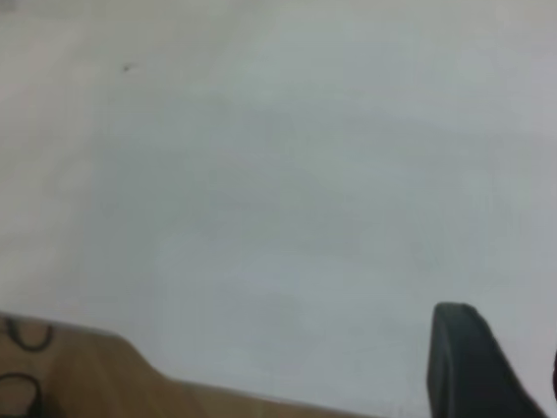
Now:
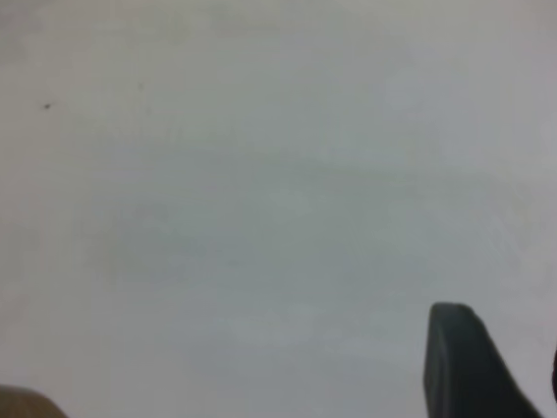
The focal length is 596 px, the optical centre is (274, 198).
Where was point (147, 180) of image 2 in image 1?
[221, 142]
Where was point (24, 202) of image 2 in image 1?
[105, 159]
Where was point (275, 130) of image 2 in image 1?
[347, 94]
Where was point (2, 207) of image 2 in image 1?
[86, 163]
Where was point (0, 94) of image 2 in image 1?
[82, 55]
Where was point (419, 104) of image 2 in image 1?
[497, 70]
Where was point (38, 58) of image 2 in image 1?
[117, 19]
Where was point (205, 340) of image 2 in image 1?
[275, 298]
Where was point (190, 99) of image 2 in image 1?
[262, 62]
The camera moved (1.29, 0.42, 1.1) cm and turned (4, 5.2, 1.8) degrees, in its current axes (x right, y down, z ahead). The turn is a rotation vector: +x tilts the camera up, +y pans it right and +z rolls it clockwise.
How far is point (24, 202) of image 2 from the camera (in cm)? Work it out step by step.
Same point in image 1: (105, 159)
Lens distortion: small
Corrected for the turn = (105, 159) rotated by (-4, -5.2, -1.8) degrees = (45, 206)
Shift in x = 45 - 24 = 21 px
Pixels from centre = 45 - 274 = -229 px
Depth = (focal length · move right - pixels from centre · move ahead) / shift = (596 · 1.29 - (-229) · 1.1) / 21 = (768.84 - (-251.9)) / 21 = 1020.74 / 21 = 48.6 cm
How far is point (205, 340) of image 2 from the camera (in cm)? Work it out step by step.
Same point in image 1: (275, 298)
Lens distortion: small
Corrected for the turn = (275, 298) rotated by (-4, -5.2, -1.8) degrees = (224, 343)
Shift in x = 224 - 205 = 19 px
Pixels from centre = 224 - 274 = -50 px
Depth = (focal length · move right - pixels from centre · move ahead) / shift = (596 · 1.29 - (-50) · 1.1) / 19 = (768.84 - (-55)) / 19 = 823.84 / 19 = 43.4 cm
